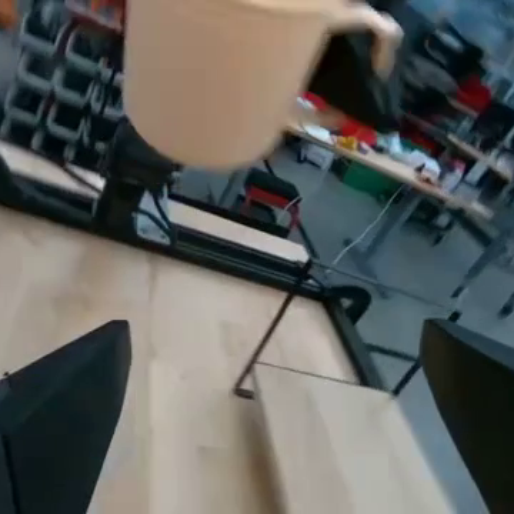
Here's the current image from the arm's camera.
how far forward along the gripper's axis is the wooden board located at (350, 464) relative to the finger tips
roughly 24.2 cm
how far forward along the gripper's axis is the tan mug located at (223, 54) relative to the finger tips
roughly 10.3 cm
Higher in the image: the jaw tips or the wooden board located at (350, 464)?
the jaw tips
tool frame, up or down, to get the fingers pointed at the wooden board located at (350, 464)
down
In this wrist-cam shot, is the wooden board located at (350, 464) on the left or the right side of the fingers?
right
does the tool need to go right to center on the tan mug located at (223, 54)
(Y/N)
N
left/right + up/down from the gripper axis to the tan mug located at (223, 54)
1.4 cm to the left, 6.7 cm up
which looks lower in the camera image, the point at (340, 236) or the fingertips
the fingertips
